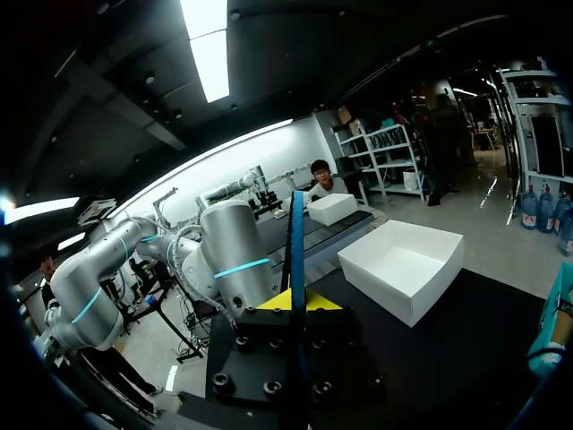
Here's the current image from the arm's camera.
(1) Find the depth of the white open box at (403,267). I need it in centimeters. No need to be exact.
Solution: 65 centimeters.
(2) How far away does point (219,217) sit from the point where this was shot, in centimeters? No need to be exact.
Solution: 27 centimeters.
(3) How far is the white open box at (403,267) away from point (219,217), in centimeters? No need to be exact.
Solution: 68 centimeters.
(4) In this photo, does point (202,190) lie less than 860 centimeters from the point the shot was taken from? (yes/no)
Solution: Yes.
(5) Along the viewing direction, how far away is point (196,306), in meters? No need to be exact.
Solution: 1.59 meters.
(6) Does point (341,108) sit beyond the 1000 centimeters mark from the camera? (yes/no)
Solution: No.
